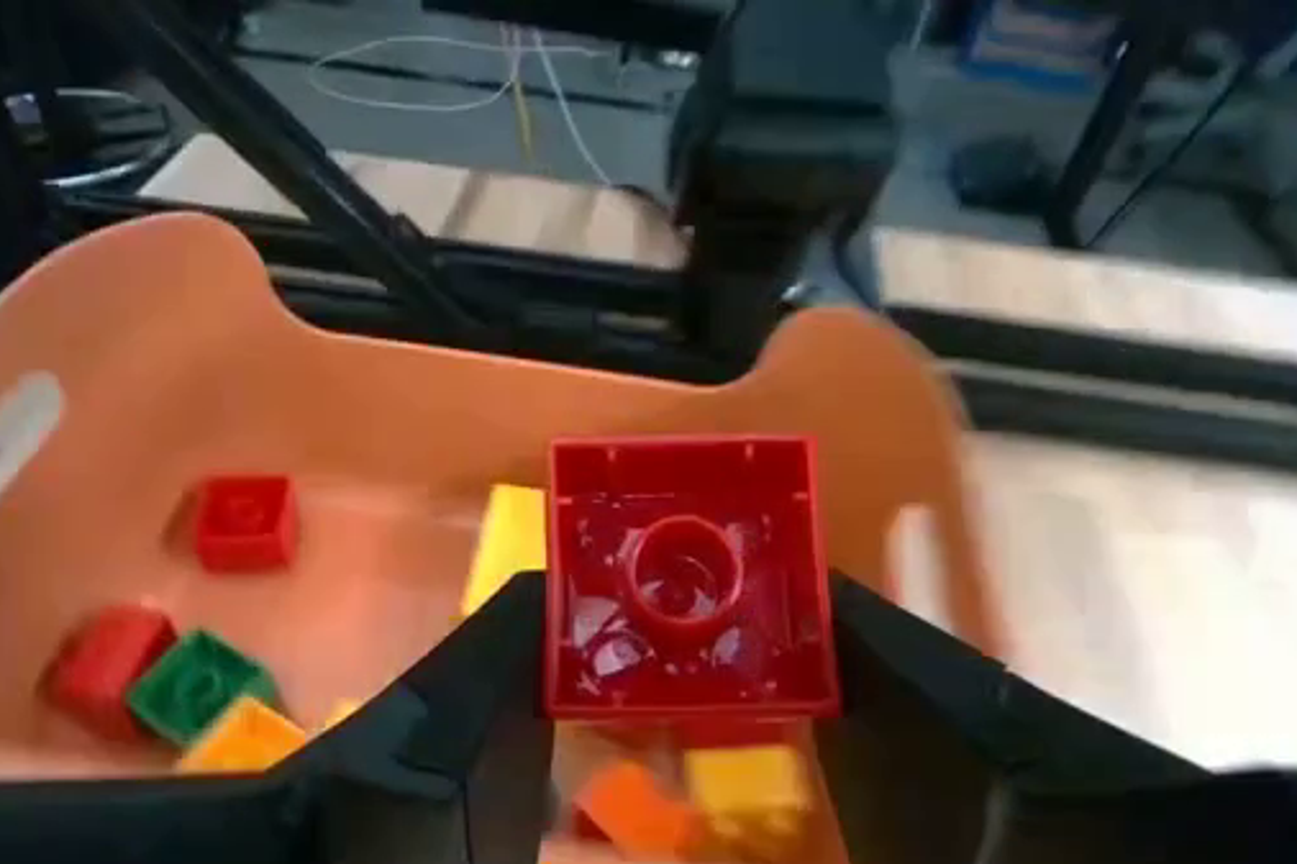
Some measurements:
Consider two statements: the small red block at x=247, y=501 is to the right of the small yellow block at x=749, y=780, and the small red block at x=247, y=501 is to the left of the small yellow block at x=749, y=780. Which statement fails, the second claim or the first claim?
The first claim.

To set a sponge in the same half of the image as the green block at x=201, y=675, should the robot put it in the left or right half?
Left.

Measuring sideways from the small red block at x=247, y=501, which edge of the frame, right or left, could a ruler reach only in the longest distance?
Right.

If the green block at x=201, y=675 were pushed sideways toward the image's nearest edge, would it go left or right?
Left.

